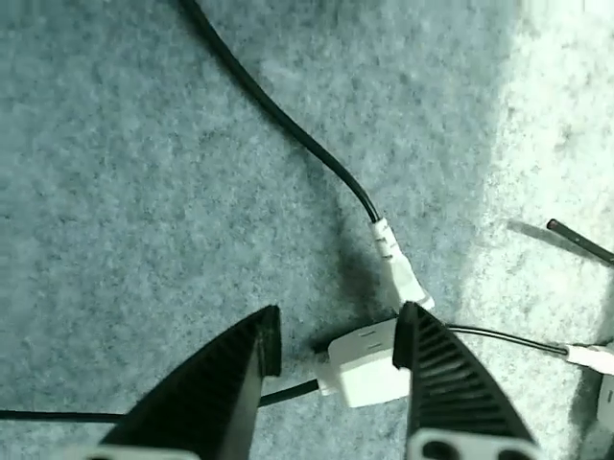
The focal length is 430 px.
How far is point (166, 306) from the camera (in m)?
0.176
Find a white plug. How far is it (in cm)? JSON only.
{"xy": [359, 371], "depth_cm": 17.6}
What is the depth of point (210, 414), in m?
0.084
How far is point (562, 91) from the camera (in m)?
0.193
